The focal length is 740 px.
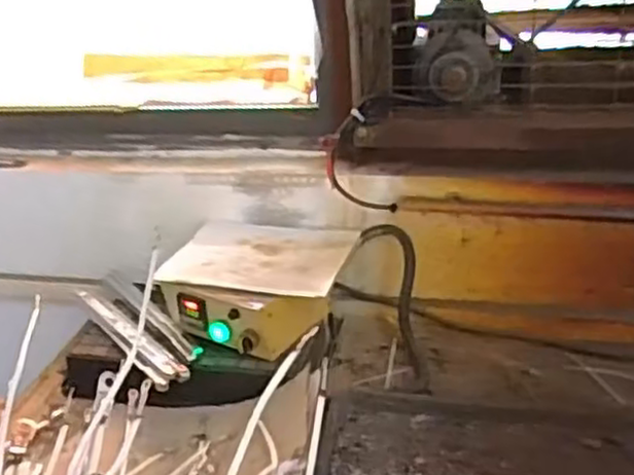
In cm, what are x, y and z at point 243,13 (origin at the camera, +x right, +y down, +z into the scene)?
(-12.5, -37.9, 125.0)

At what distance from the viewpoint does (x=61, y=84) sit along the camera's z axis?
4.292ft

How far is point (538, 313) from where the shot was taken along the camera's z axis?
1.14 m

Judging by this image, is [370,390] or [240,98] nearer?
[370,390]

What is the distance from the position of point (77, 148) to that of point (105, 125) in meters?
0.07

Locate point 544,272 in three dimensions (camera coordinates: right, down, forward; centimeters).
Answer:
(33.5, 5.2, 110.9)

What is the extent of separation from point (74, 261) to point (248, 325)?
477mm

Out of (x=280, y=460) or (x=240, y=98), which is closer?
(x=280, y=460)

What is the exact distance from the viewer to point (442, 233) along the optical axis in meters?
1.12

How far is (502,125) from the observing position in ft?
3.44

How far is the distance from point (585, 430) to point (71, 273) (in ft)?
2.91

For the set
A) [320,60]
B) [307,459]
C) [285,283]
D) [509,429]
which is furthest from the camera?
[320,60]

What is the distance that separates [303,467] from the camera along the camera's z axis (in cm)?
80.5

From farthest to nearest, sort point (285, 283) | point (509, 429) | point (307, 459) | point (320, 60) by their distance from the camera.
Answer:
1. point (320, 60)
2. point (285, 283)
3. point (509, 429)
4. point (307, 459)

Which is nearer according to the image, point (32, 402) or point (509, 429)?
point (509, 429)

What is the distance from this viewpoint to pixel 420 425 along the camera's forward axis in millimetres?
944

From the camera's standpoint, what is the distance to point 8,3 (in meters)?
1.24

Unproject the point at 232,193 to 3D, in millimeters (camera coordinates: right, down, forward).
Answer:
(-136, -70, 1179)

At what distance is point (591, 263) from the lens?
3.528ft

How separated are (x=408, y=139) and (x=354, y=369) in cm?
34.0

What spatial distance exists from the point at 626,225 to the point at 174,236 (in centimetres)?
67.5

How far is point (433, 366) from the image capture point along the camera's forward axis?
104.6 cm

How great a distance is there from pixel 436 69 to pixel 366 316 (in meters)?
0.40
